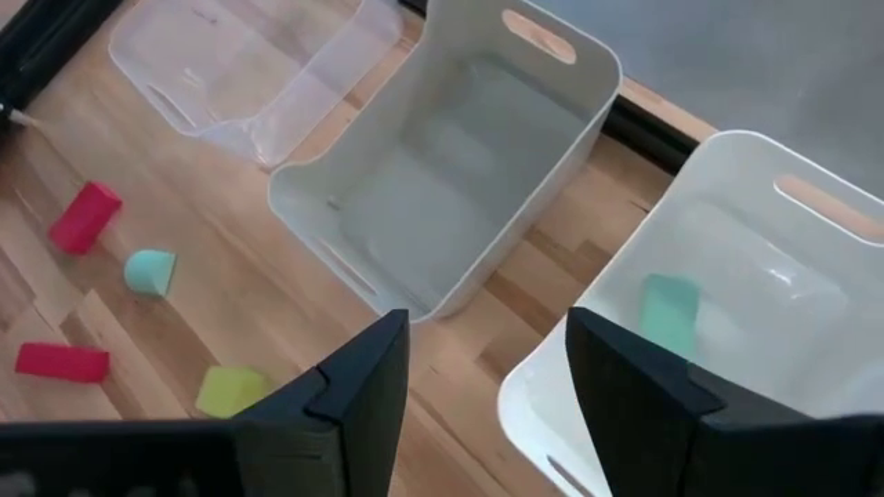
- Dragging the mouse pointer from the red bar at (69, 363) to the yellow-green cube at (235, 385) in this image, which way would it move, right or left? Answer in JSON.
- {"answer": "right"}
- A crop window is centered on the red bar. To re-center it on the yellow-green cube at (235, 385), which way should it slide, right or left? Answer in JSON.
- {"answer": "right"}
